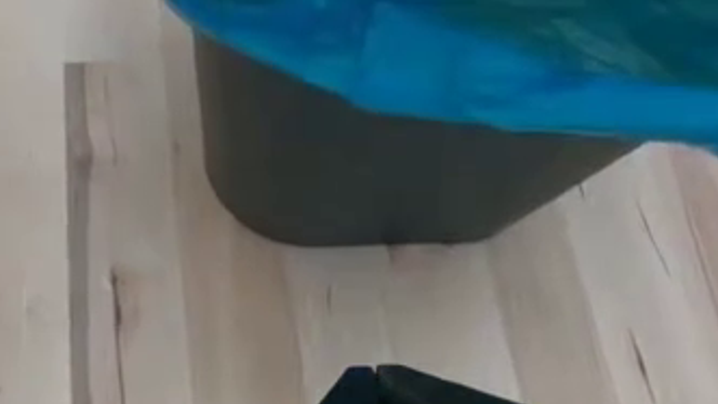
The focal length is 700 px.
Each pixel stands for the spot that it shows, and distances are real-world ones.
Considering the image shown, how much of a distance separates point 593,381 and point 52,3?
11.66 inches

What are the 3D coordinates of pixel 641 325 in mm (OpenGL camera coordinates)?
(124, -55, -315)

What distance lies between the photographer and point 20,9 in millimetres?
319

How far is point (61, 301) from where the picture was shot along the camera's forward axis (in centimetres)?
26.2

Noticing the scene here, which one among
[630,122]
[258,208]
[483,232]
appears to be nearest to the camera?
[630,122]

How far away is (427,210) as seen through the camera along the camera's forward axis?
269mm

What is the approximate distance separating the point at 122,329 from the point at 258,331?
0.05 metres

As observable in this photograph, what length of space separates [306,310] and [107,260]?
0.272 feet

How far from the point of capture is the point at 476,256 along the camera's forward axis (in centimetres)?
31.3

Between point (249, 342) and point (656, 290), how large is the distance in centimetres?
18.6

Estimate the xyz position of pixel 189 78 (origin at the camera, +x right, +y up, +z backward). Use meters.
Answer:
(-0.079, 0.056, -0.323)

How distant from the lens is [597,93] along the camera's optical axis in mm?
157

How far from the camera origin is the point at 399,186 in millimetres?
246

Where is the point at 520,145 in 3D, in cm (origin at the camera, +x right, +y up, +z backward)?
(4.9, 1.7, -22.1)

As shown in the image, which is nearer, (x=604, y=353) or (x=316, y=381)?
(x=316, y=381)

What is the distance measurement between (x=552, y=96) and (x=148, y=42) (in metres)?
0.23

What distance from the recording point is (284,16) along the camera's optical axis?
14.4 centimetres

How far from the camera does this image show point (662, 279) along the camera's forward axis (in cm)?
32.9

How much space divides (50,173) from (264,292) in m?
0.10

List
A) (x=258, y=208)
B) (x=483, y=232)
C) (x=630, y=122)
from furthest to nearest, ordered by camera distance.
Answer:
(x=483, y=232)
(x=258, y=208)
(x=630, y=122)

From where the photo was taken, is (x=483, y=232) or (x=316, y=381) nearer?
(x=316, y=381)

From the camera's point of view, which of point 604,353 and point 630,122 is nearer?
point 630,122

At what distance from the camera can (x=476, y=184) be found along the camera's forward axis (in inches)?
9.87
